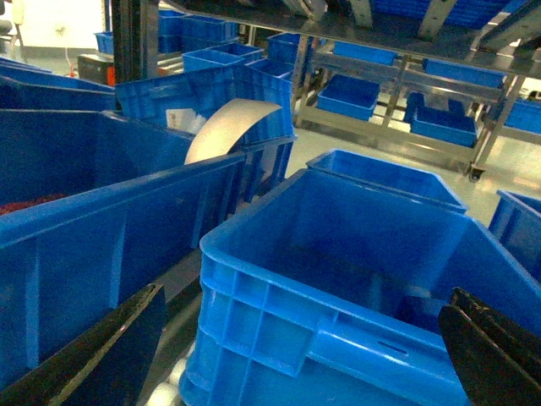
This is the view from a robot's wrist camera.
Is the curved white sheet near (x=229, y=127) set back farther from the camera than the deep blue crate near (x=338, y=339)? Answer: Yes
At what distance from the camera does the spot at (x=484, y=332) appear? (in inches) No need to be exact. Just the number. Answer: 3
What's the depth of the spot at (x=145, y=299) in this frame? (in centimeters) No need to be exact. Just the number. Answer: 9
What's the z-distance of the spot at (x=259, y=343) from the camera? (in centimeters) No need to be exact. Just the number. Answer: 28
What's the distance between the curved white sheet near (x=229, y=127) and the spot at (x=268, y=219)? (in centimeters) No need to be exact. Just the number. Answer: 27
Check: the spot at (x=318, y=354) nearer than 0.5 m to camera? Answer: Yes
